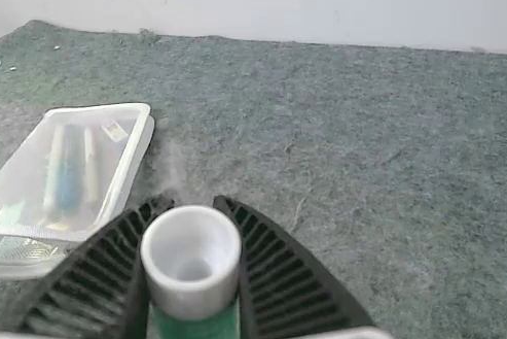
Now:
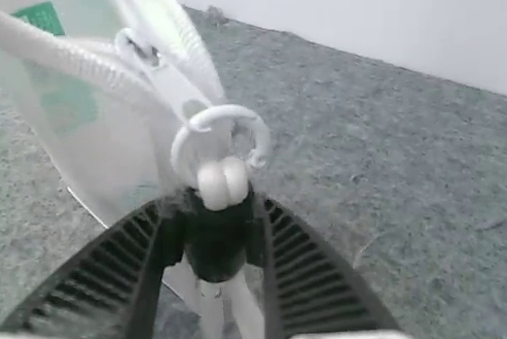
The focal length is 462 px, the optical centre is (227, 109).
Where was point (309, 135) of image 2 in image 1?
[246, 123]
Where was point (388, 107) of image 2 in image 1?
[304, 82]
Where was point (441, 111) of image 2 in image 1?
[346, 74]
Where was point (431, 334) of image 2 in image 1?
[357, 249]
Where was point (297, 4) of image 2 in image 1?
[214, 11]
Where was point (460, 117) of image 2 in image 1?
[361, 76]
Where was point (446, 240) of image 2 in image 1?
[361, 178]
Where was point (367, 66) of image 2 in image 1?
[283, 50]
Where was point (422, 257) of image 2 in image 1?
[345, 196]
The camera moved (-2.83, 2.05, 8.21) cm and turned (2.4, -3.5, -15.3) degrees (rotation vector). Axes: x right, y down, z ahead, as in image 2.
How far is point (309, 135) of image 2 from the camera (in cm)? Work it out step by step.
Match in image 1: (246, 123)
Lens distortion: small
Without the rotation = (246, 123) rotated by (-2.4, 3.5, 15.3) degrees = (267, 151)
Disparity in x = 267 - 309 = -42 px
Pixels from centre = 267 - 227 = 40 px
Depth = (focal length * move right - pixels from centre * move ahead) / disparity = (462 * (-2.83) - 40 * 8.21) / (-42) = (-1307.46 - 328.4) / (-42) = -1635.86 / (-42) = 38.9 cm
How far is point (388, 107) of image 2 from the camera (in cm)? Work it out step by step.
Match in image 1: (304, 82)
Lens distortion: small
Without the rotation = (304, 82) rotated by (-2.4, 3.5, 15.3) degrees = (335, 126)
Disparity in x = 335 - 388 = -53 px
Pixels from centre = 335 - 227 = 108 px
Depth = (focal length * move right - pixels from centre * move ahead) / disparity = (462 * (-2.83) - 108 * 8.21) / (-53) = (-1307.46 - 886.68) / (-53) = -2194.14 / (-53) = 41.4 cm
